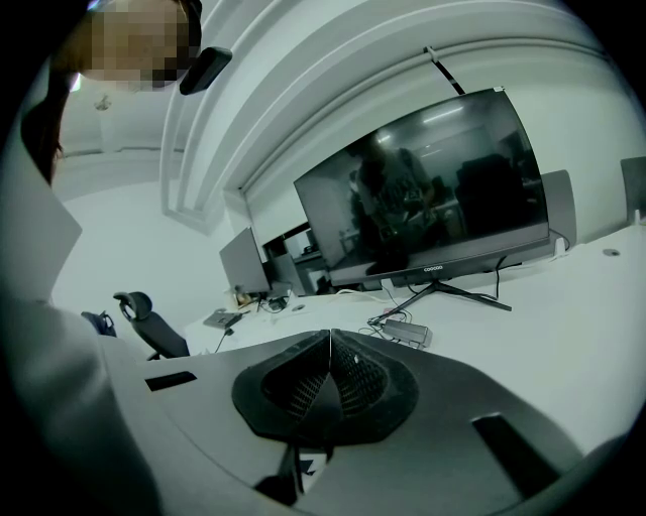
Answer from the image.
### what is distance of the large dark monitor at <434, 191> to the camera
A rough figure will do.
0.27 m

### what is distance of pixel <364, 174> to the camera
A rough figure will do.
0.33 m

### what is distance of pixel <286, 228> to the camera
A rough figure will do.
1.09 m

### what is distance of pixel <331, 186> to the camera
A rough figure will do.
0.38 m

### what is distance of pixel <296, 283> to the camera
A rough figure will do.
0.77 m

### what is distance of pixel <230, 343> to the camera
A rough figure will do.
0.50 m

